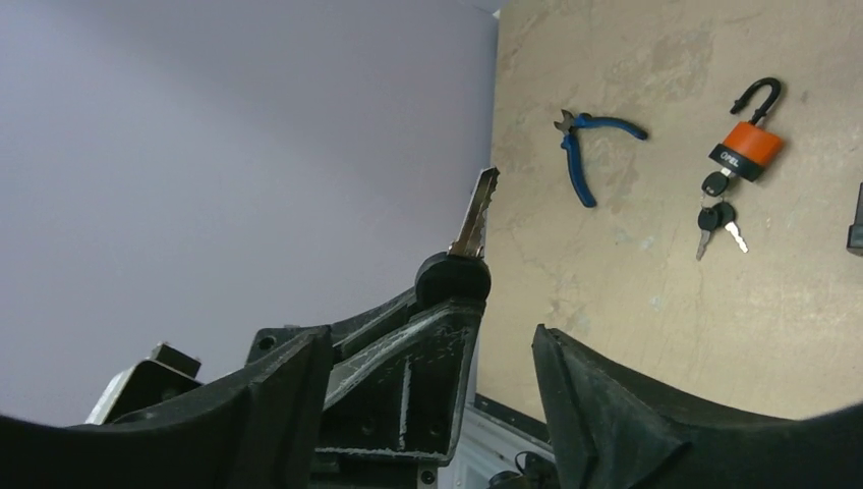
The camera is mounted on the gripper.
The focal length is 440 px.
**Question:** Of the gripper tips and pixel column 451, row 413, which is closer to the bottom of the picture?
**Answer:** pixel column 451, row 413

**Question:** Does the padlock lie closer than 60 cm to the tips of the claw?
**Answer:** yes

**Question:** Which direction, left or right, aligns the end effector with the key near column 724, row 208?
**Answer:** right

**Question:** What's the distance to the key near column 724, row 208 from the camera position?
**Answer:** approx. 42.9 cm

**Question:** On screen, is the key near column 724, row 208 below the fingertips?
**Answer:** no

